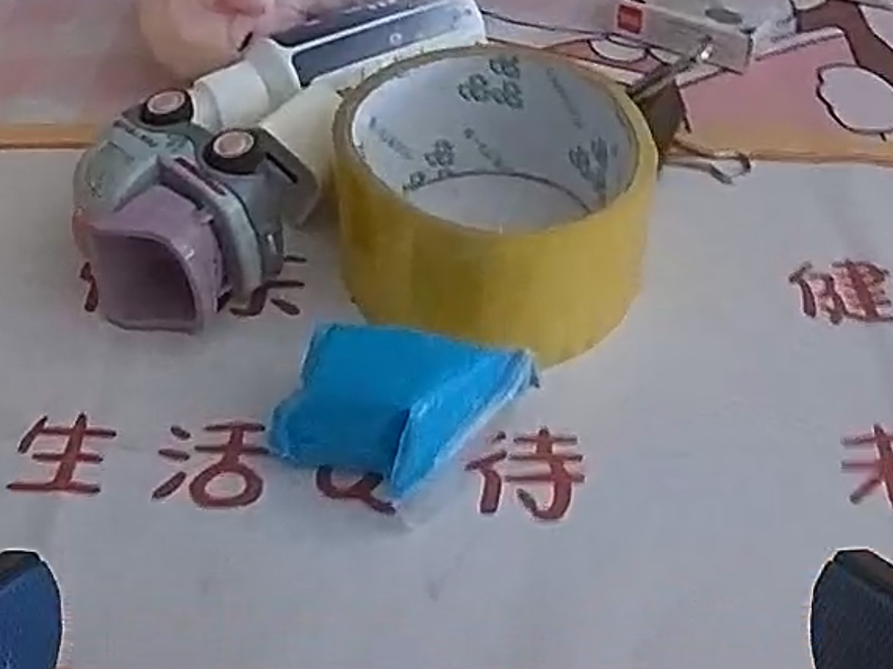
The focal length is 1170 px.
the blue packet width estimate	4cm
the blue packet z-depth	25cm
